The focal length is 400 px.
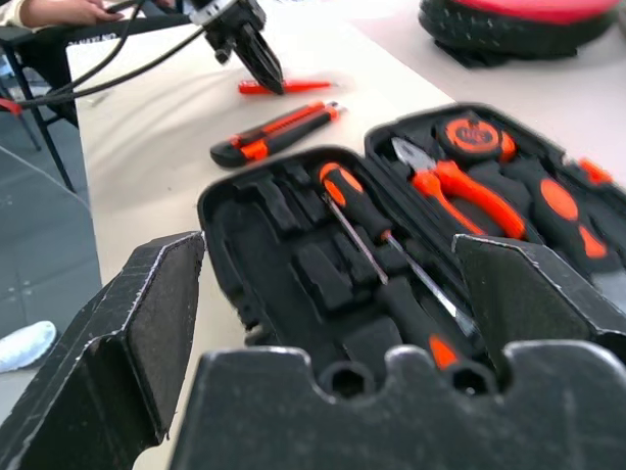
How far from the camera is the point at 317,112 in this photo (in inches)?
16.24

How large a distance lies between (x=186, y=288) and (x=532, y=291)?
0.07 meters

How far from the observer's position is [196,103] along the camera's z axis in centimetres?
44.9

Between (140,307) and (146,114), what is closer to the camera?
(140,307)

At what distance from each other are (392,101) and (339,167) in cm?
15.5

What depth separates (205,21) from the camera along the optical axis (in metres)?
0.38

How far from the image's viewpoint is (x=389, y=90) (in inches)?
17.93

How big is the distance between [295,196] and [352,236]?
0.198 ft

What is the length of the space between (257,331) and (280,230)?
3.46 inches

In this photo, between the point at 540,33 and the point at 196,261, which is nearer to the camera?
the point at 196,261

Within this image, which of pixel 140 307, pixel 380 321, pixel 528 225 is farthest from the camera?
pixel 528 225

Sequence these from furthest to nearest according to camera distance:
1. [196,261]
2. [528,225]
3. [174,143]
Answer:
[174,143]
[528,225]
[196,261]

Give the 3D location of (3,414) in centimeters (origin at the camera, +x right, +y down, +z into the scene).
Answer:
(-26.6, 15.4, 34.3)

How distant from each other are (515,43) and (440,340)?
1.301 ft

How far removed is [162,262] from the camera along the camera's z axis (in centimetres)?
7.2

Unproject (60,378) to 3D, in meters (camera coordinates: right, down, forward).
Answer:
(-0.033, 0.019, 0.052)

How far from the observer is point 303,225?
30.3 cm

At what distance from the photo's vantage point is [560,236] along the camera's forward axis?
0.902ft

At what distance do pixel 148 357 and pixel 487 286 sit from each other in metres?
0.07

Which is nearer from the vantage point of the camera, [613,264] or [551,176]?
[613,264]

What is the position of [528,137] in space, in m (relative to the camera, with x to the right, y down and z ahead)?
(0.182, -0.082, 0.346)

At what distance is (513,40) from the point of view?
463 mm

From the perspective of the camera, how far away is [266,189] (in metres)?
0.32
